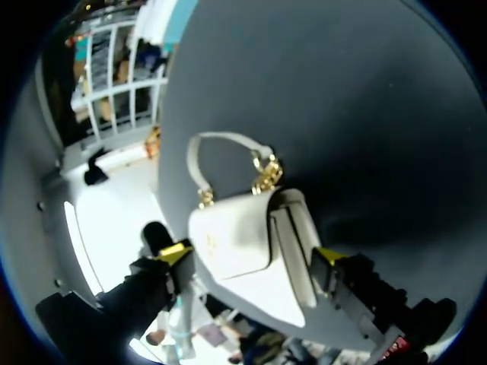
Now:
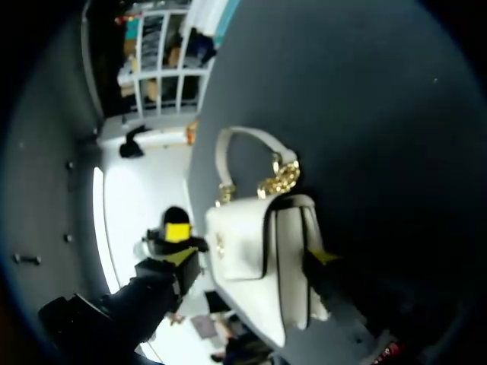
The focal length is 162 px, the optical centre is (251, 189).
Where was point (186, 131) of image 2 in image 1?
[145, 145]
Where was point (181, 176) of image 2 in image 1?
[149, 191]
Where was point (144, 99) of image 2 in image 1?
[99, 121]
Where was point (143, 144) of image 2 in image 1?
[106, 167]
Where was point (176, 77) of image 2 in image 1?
[128, 92]
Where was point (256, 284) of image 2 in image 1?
[261, 274]
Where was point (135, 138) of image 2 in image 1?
[97, 163]
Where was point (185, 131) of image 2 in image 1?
[143, 146]
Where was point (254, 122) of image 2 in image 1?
[223, 126]
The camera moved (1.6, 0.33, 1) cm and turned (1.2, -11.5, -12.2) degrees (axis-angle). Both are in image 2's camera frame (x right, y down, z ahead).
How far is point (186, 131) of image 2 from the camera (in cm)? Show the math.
In image 1: (145, 145)
Lens distortion: too large to triangulate
Estimated depth ≈ 311.6 cm
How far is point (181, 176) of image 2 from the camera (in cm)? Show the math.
In image 1: (149, 191)
Lens distortion: too large to triangulate
Estimated depth ≈ 284.7 cm
